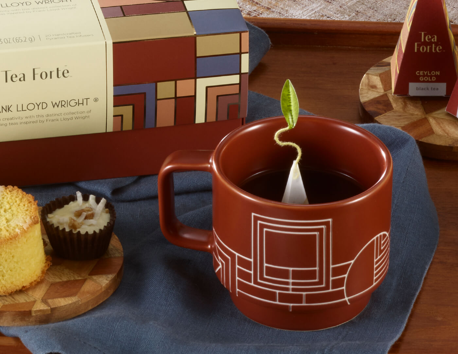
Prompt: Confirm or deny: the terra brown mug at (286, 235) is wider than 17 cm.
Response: Nope

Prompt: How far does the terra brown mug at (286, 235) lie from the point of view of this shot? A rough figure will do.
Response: 44 cm

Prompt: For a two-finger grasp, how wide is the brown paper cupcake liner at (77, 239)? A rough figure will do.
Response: 4 cm

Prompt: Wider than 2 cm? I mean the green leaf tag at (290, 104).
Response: Nope

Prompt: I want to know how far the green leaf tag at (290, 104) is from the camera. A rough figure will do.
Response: 46 cm

